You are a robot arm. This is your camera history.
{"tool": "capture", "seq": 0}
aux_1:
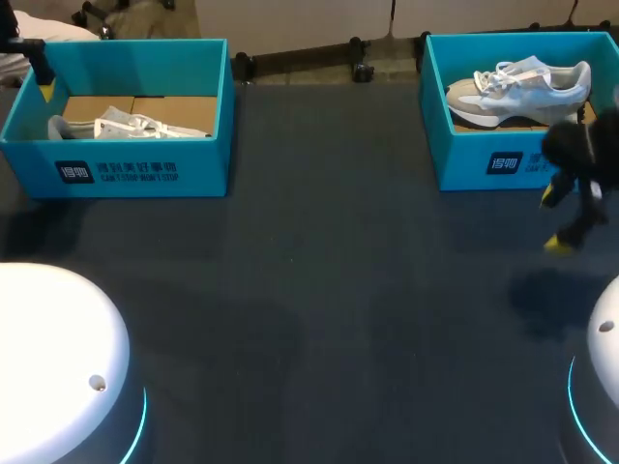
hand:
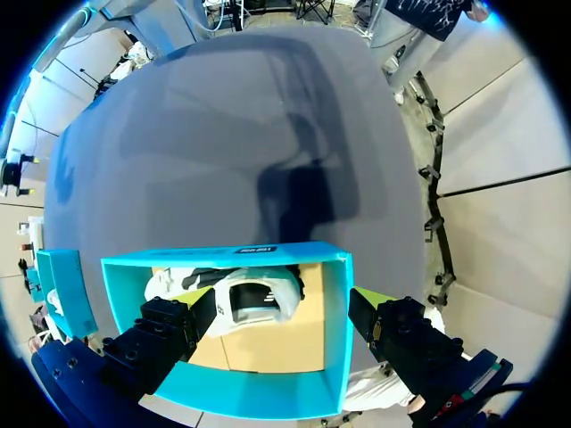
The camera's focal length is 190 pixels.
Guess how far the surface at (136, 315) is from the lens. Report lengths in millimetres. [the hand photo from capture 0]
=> 245
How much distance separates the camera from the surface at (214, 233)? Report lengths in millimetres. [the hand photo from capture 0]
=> 332
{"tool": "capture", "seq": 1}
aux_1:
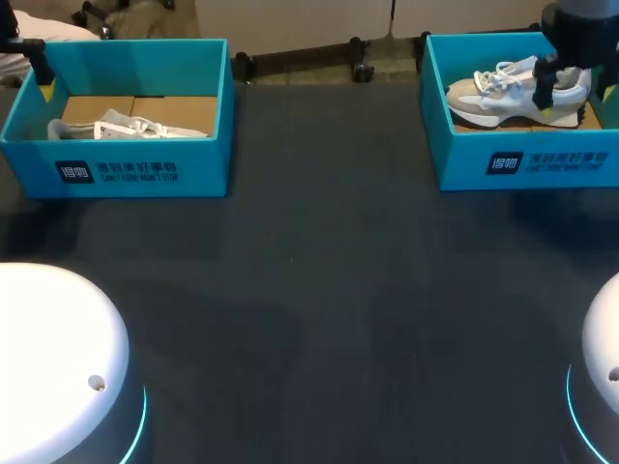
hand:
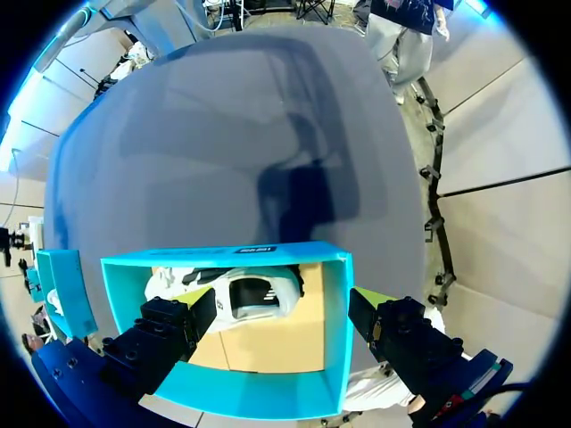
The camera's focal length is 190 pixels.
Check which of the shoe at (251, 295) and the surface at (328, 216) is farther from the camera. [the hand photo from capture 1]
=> surface at (328, 216)
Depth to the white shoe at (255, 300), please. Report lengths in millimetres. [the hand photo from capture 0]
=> 240
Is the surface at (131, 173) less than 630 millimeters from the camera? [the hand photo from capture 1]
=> Yes.
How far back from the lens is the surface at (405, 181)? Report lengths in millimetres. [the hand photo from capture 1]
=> 331
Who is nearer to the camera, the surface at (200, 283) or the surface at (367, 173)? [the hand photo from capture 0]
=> surface at (200, 283)
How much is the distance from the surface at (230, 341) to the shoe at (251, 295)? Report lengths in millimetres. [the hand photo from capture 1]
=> 182
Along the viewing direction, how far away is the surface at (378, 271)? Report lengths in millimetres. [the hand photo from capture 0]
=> 325
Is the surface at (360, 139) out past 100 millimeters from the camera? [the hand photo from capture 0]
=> Yes.
